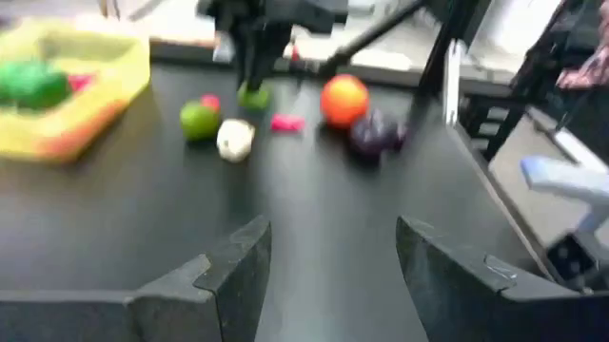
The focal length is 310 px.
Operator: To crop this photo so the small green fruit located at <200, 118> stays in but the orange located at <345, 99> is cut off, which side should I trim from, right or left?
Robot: right
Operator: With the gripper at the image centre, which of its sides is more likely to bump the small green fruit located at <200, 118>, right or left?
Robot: left
